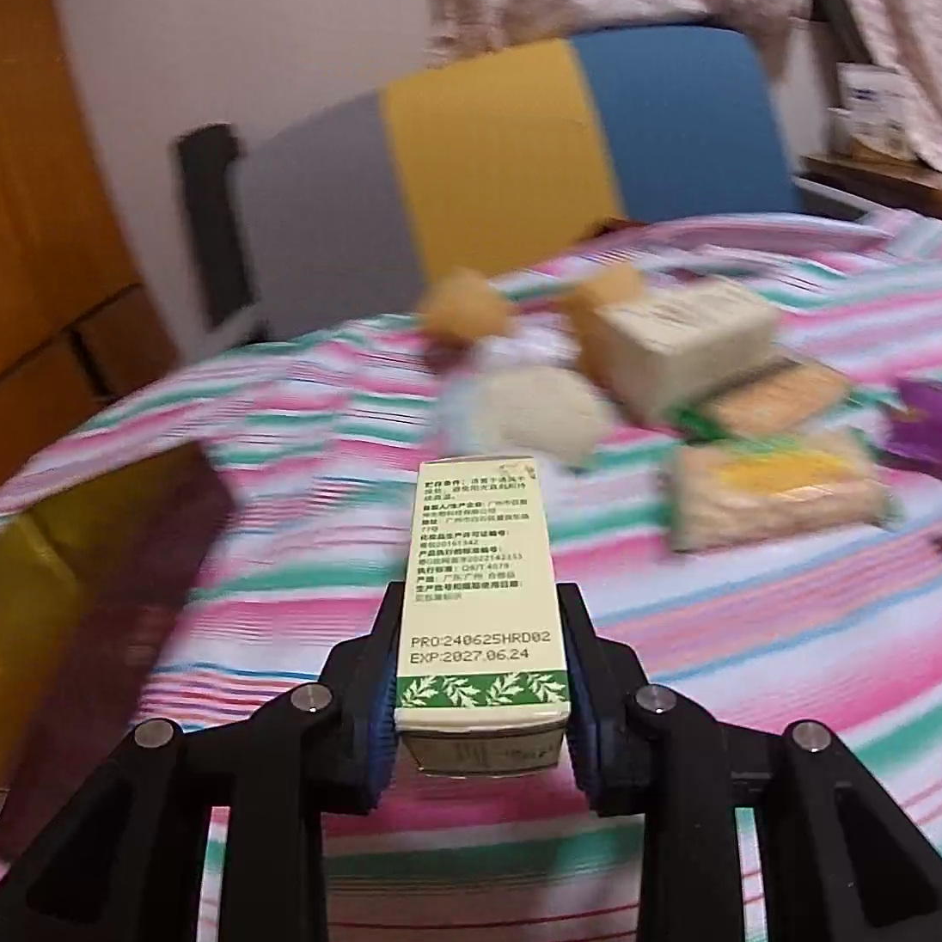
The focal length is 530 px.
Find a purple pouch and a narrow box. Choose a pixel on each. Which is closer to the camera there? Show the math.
Purple pouch: at (929, 432), depth ≈ 18.2 cm
Narrow box: at (480, 650), depth ≈ 9.1 cm
Depths: 9.1 < 18.2
Closer to the camera: narrow box
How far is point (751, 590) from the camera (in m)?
0.172
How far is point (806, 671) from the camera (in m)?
0.138
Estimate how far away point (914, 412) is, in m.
0.189
